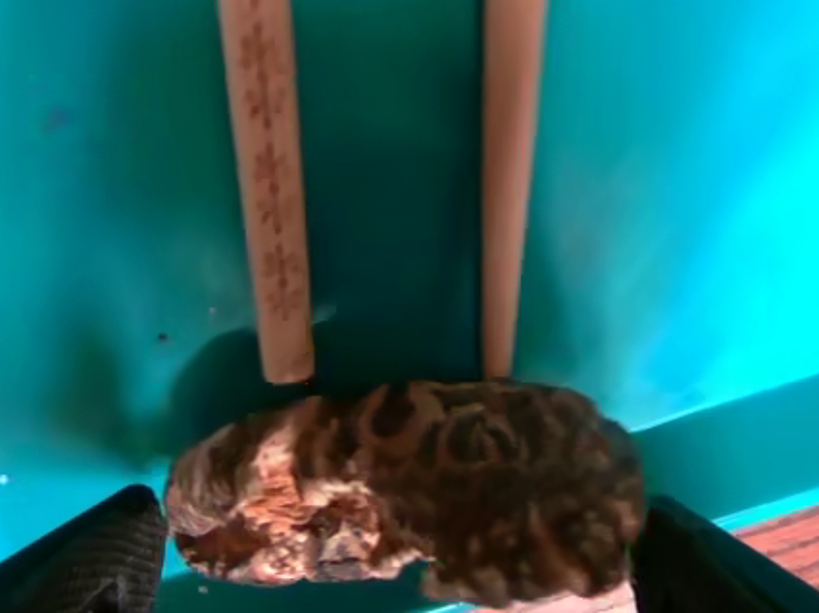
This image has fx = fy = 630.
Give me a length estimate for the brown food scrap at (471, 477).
about 6.9 cm
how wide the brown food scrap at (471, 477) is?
about 2.5 cm
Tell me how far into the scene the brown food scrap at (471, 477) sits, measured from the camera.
about 8.0 cm
